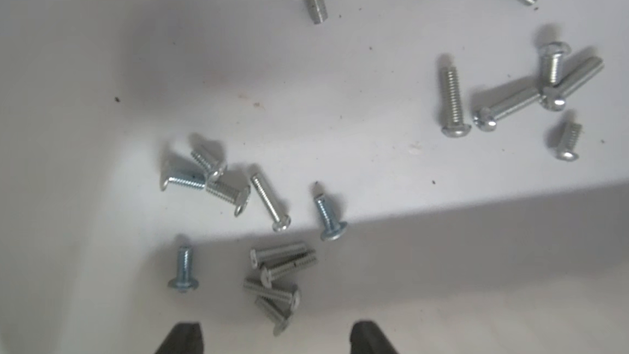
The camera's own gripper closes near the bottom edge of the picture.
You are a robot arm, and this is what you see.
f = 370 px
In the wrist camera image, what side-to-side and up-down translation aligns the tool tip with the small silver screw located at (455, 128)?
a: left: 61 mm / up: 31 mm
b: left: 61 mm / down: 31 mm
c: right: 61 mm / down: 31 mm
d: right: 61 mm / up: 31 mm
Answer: d
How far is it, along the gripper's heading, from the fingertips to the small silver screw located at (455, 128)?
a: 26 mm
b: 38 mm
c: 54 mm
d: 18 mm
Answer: c
